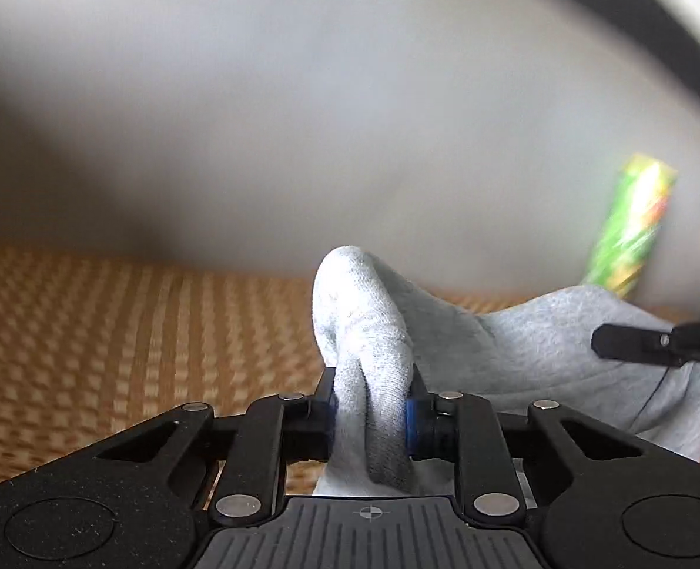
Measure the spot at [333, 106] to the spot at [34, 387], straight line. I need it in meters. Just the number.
0.310
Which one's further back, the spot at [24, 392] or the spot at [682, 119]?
spot at [682, 119]
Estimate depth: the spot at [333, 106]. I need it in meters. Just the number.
0.355
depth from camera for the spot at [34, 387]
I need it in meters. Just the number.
0.201
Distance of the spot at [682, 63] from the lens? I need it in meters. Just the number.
0.406
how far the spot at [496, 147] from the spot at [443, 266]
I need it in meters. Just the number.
0.139
